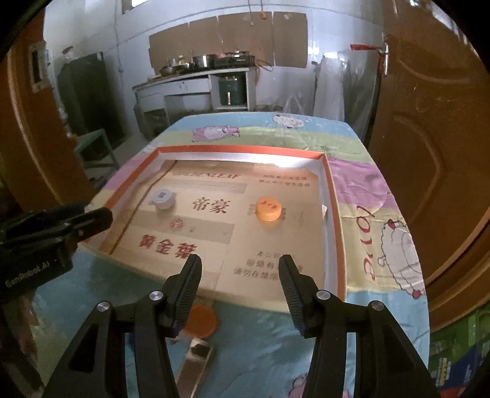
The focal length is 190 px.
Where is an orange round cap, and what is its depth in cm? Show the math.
Position in the image: (269, 209)
Opposite edges: (255, 209), (281, 209)
Span in pixels = 281 − 255 = 26 px
Actual span ≈ 3.0 cm
Distance = focal length × actual span / span in pixels = 190 × 3.0 / 26 = 21.9 cm
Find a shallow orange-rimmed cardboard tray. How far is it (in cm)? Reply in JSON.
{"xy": [332, 196], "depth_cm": 20.7}
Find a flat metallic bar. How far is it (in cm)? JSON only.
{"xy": [196, 364], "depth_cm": 10.5}
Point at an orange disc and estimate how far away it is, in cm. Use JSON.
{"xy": [201, 320], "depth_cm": 13.8}
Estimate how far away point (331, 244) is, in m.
0.180
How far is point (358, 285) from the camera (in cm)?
15.2
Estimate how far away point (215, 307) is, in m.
0.153
